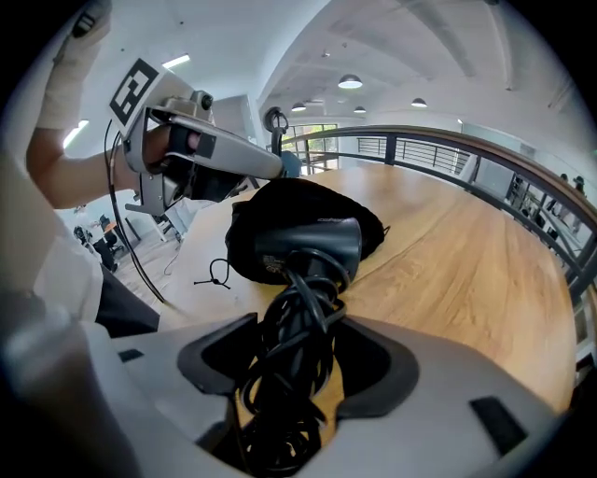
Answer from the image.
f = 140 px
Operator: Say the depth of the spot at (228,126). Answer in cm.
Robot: 268.0 cm
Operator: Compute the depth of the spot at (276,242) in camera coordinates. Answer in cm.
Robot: 13.0 cm
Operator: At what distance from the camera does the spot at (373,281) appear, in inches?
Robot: 6.2 in
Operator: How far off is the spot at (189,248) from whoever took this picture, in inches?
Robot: 10.6 in
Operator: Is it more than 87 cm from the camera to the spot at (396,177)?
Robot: no
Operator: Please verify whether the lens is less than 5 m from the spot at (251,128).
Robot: yes
